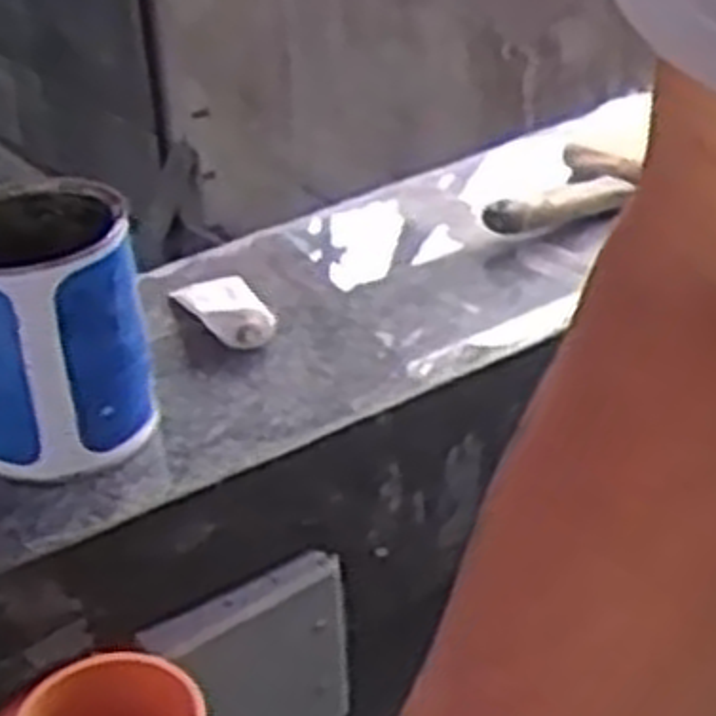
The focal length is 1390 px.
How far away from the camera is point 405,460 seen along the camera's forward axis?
0.77 metres

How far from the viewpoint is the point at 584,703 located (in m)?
0.34

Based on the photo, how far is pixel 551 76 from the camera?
1821mm

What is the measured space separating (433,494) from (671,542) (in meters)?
0.44

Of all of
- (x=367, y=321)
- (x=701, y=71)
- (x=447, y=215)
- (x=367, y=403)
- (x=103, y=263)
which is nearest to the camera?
(x=701, y=71)

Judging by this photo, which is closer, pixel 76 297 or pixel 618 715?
pixel 618 715

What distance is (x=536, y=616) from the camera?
0.34 m

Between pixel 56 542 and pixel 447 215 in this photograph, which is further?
pixel 447 215

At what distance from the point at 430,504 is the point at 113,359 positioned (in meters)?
0.21

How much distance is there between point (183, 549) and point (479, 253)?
0.976ft

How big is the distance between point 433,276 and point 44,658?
0.34 m

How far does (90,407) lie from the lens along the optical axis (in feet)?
2.25

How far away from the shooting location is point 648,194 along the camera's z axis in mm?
365

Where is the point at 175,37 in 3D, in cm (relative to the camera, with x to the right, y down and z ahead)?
(-35.8, -62.9, 271.5)

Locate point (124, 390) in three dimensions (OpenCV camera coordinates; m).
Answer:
(-0.118, 0.016, 0.695)

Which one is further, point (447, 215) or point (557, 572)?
point (447, 215)

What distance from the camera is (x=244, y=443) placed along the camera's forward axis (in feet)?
2.35

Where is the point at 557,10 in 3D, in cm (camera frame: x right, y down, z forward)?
(25.4, -44.7, 183.4)

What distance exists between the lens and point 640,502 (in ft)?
1.14

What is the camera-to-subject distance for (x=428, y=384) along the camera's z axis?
761mm

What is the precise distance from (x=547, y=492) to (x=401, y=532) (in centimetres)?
42.9

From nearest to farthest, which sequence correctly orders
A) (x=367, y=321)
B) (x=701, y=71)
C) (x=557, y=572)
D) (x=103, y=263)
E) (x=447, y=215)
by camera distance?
1. (x=701, y=71)
2. (x=557, y=572)
3. (x=103, y=263)
4. (x=367, y=321)
5. (x=447, y=215)

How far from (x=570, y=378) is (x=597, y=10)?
1.51 m
